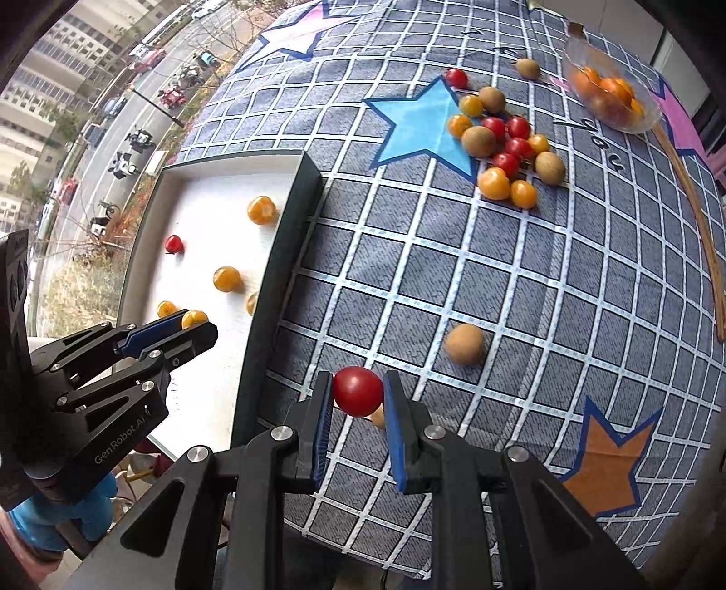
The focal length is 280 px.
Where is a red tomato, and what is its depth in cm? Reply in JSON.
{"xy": [356, 385], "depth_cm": 11.6}
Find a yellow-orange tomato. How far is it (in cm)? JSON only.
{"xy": [492, 181], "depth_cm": 16.8}
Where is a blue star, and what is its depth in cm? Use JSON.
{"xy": [417, 120], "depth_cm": 20.6}
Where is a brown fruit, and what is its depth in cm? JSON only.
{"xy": [477, 140], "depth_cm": 16.9}
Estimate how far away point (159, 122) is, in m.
2.492
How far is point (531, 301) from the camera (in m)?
0.170
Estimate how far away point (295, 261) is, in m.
0.224
